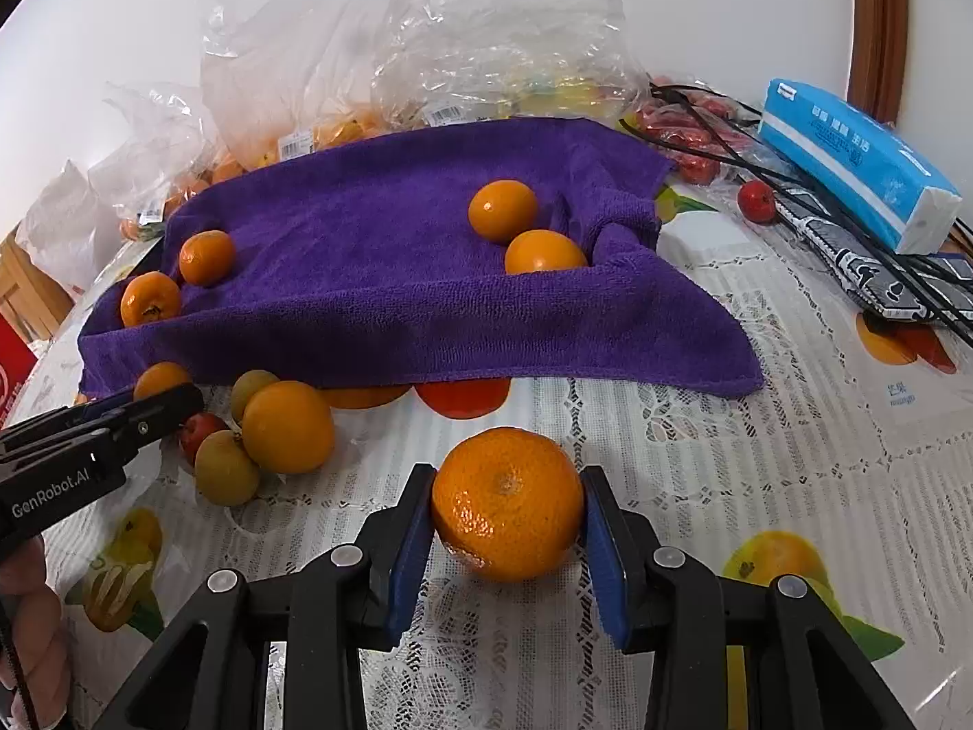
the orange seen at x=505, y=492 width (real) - 38 millimetres
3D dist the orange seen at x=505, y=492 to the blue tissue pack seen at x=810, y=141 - 304 millimetres
